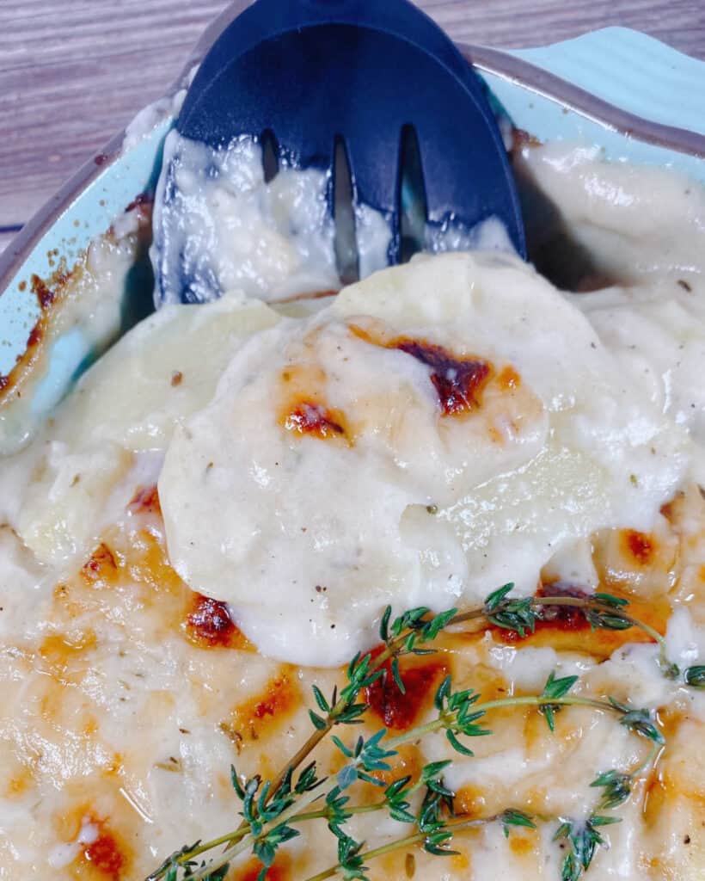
Give me the depth of the spoon slot at pixel x=344, y=216. A rough figure will do. Spell it out. Ten inches
